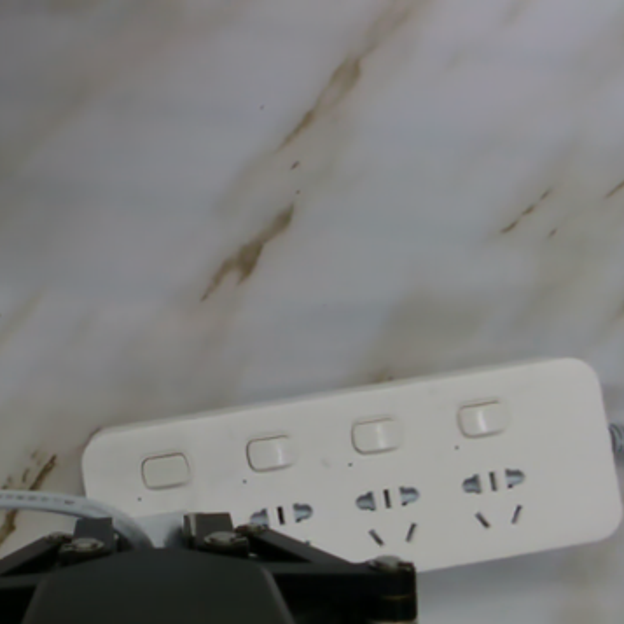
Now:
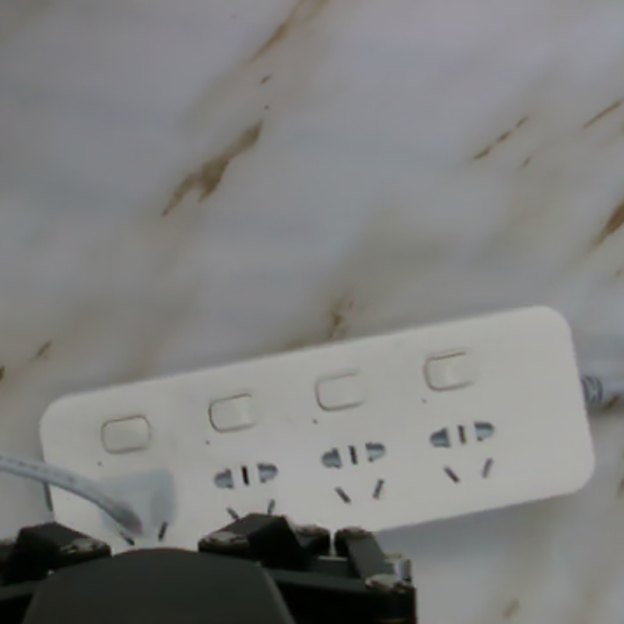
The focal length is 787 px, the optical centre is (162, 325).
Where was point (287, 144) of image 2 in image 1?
[319, 225]
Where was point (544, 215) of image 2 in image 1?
[573, 283]
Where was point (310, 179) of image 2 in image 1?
[343, 258]
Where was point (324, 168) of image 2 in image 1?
[356, 247]
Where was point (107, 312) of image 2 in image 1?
[153, 396]
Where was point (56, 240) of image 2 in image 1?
[101, 329]
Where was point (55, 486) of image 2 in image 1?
hidden
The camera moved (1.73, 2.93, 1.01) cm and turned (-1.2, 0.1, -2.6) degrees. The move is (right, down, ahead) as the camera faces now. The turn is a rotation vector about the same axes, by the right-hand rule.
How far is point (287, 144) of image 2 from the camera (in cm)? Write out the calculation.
Match in image 1: (319, 225)
Lens distortion: small
Without the rotation = (319, 225) rotated by (1.2, -0.1, 2.6) degrees = (323, 215)
Parallax in y = 215 - 144 = 71 px
Pixels from centre = 215 - 325 = -110 px
Depth = (focal length * move down - pixels from centre * move ahead) / parallax = (787 * 2.93 - (-110) * 1.01) / 71 = (2305.91 - (-111.1)) / 71 = 2417.01 / 71 = 34.0 cm
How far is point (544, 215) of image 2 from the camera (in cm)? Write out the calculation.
Match in image 1: (573, 283)
Lens distortion: small
Without the rotation = (573, 283) rotated by (1.2, -0.1, 2.6) degrees = (574, 285)
Parallax in y = 285 - 215 = 70 px
Pixels from centre = 285 - 325 = -40 px
Depth = (focal length * move down - pixels from centre * move ahead) / parallax = (787 * 2.93 - (-40) * 1.01) / 70 = (2305.91 - (-40.4)) / 70 = 2346.31 / 70 = 33.5 cm
